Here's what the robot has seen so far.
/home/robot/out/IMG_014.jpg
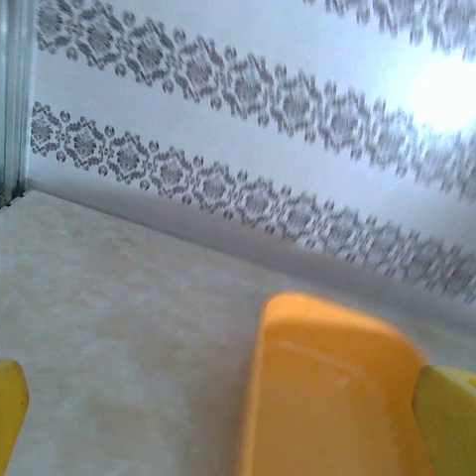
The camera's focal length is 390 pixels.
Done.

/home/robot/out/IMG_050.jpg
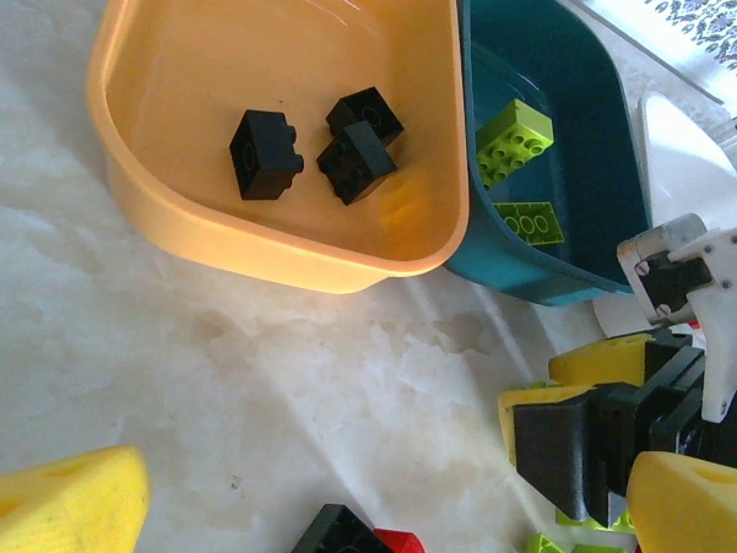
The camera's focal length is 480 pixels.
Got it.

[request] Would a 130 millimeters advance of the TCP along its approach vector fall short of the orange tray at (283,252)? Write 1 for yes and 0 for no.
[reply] 0
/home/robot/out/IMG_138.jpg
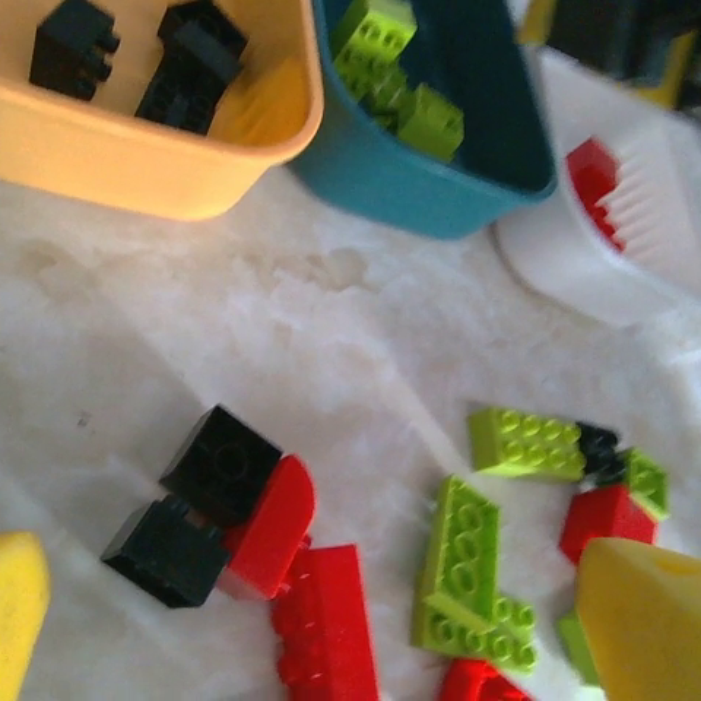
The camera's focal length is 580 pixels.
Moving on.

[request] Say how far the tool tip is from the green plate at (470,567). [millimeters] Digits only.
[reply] 185
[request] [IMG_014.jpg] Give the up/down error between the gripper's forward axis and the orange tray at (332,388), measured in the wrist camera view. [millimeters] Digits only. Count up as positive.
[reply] -217
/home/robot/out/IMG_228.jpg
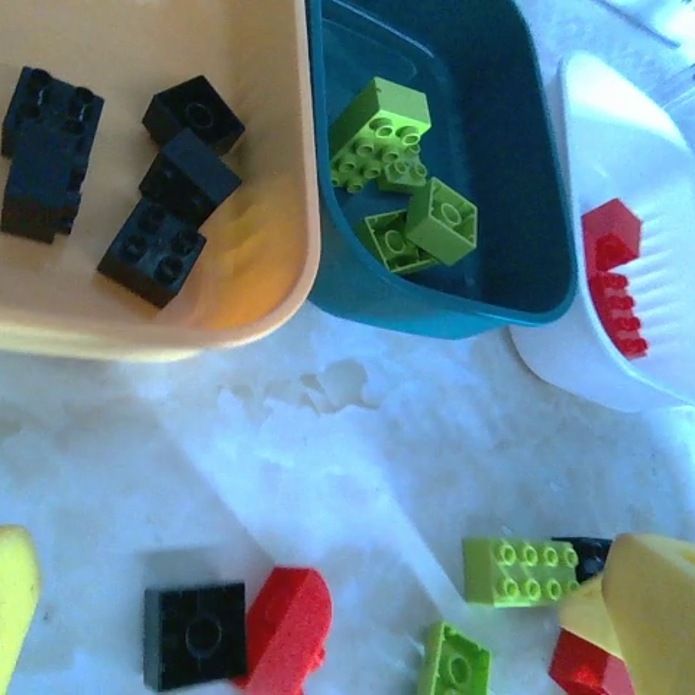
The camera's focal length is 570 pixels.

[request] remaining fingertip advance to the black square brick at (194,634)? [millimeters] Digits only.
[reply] 63
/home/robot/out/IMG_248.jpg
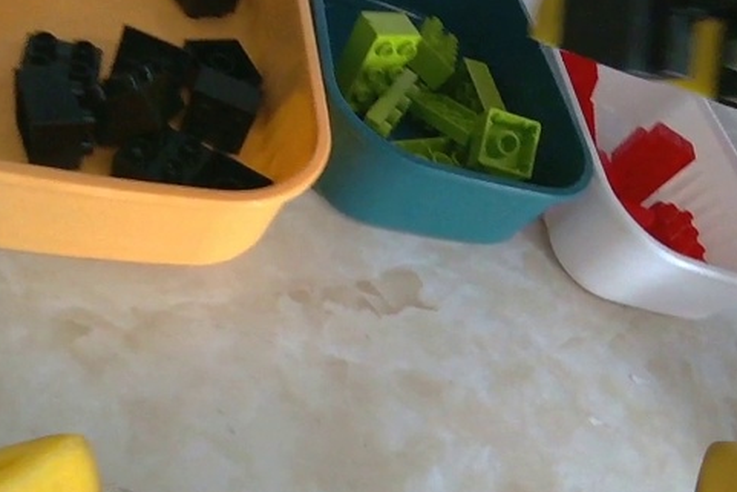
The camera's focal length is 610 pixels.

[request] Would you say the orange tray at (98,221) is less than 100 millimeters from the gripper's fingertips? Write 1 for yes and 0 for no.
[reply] 0
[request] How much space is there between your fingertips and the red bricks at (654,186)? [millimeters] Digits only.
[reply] 391
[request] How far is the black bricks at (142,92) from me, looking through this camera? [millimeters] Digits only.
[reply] 256
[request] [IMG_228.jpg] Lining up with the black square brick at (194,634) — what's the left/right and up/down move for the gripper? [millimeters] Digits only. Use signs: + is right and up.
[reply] [-43, -101]
